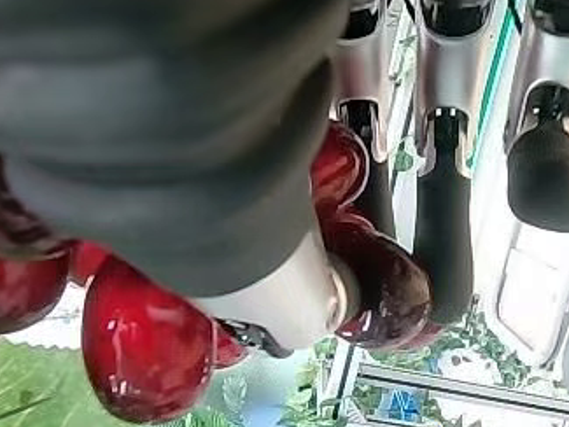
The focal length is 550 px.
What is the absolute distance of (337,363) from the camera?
2.924 ft

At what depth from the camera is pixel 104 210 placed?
0.210ft

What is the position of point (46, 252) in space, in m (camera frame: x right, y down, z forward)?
(-0.044, 0.008, 0.111)

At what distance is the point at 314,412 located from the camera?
89.7 centimetres

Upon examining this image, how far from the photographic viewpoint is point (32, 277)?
0.115 metres

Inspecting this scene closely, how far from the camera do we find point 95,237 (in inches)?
2.68

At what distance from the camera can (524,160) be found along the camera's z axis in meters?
0.130

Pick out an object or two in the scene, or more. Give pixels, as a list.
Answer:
- grapes (147, 336)

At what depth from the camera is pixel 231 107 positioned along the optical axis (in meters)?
0.057

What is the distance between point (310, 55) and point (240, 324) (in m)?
0.052

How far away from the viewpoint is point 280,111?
63 millimetres

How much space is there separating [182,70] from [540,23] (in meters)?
0.102

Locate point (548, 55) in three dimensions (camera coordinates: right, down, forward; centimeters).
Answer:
(6.2, -3.7, 12.6)
